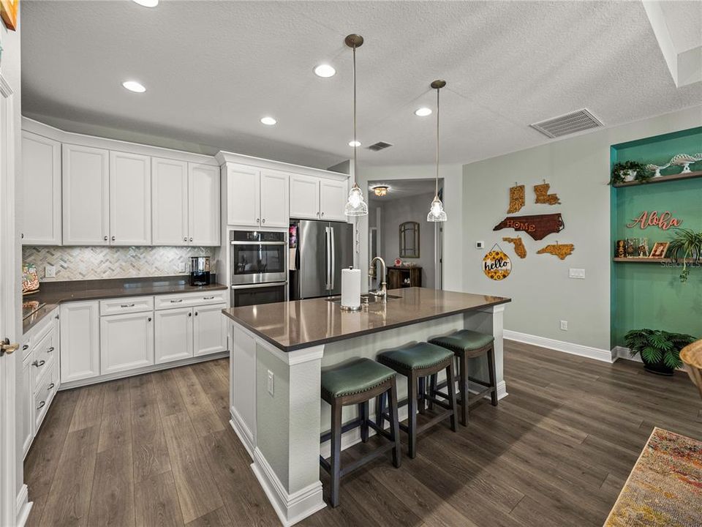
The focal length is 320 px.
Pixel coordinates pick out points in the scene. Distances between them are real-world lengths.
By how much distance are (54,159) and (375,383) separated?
375 cm

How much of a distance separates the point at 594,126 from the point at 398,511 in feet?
14.2

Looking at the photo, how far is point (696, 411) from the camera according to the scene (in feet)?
8.73

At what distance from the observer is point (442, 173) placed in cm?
539

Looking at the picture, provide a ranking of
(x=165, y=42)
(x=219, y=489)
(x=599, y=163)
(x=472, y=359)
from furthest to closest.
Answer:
(x=599, y=163), (x=472, y=359), (x=165, y=42), (x=219, y=489)

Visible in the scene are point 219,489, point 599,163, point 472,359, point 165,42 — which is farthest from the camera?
point 599,163

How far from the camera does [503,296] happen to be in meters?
4.94

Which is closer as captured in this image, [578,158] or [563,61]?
[563,61]

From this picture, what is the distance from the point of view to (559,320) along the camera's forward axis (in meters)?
4.26

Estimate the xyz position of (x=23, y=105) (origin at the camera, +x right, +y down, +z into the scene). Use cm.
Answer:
(-319, -153, 310)

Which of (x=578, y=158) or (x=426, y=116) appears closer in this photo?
(x=426, y=116)

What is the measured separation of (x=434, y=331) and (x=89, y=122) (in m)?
4.28

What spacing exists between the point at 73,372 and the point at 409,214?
7.63 metres

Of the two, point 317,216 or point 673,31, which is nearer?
point 673,31

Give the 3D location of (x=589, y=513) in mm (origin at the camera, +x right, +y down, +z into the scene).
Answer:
(1242, 1299, 1660)

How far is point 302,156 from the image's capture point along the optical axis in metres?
4.87

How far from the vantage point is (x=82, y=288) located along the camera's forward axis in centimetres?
356

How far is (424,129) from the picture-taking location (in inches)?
147

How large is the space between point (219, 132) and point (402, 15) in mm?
2709

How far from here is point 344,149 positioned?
178 inches

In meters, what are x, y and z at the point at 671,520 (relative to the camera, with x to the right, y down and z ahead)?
(1.60, 1.29, 1.60)

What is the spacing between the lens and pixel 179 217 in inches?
152

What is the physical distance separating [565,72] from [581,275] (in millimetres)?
2536
